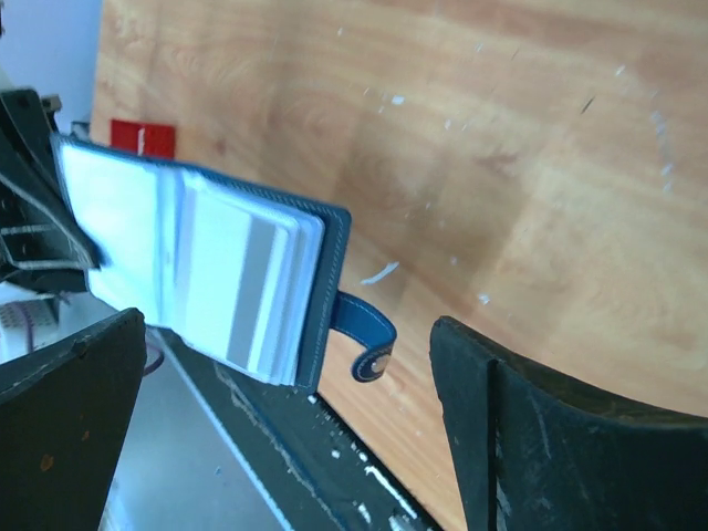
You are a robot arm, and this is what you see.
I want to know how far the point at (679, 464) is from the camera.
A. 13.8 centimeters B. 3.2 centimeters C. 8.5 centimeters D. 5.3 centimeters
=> D
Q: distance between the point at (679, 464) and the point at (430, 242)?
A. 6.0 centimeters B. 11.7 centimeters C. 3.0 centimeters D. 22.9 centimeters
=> D
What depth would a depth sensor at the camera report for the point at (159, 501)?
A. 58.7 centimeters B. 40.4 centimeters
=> A
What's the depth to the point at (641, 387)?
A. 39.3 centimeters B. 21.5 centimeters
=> B
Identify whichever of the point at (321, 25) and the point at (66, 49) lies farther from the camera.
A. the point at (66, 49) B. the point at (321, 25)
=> A
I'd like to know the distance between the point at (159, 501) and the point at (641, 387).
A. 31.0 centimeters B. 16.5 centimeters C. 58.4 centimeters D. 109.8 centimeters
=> C
